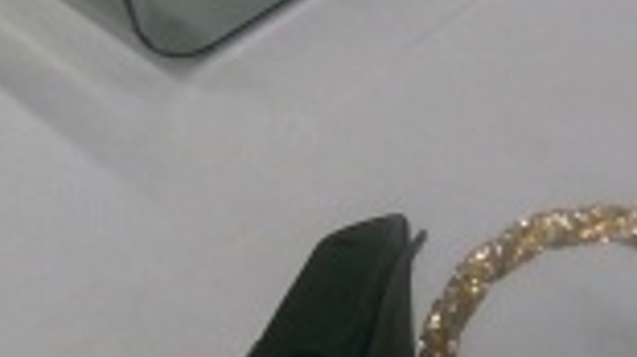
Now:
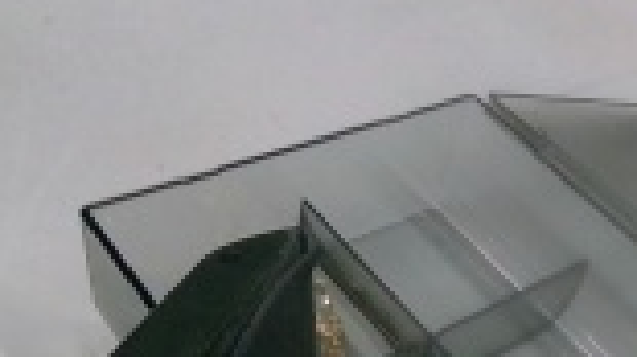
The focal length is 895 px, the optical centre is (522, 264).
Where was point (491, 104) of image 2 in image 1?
out of view
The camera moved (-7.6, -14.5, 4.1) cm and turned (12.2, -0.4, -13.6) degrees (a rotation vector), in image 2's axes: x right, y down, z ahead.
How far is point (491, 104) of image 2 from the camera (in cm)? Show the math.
Same point in image 1: out of view, so can't triangulate
Depth by eye ≈ 27.8 cm
